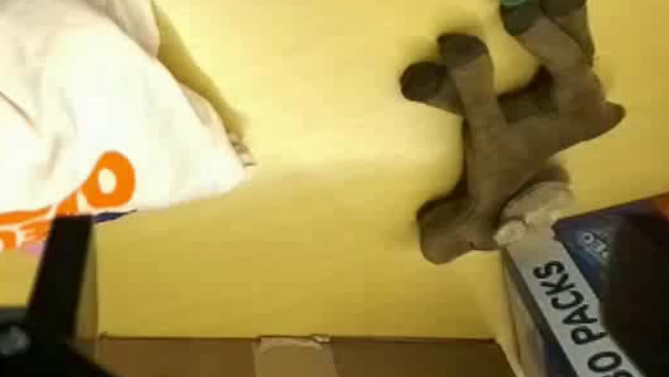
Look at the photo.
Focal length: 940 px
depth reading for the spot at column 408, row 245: 80.2 cm
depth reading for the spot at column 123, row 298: 78.0 cm
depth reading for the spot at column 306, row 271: 79.9 cm
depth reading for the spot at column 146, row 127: 65.2 cm
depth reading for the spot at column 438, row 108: 72.1 cm
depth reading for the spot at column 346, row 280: 81.1 cm
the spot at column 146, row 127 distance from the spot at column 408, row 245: 25.9 cm
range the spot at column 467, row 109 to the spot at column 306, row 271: 19.5 cm
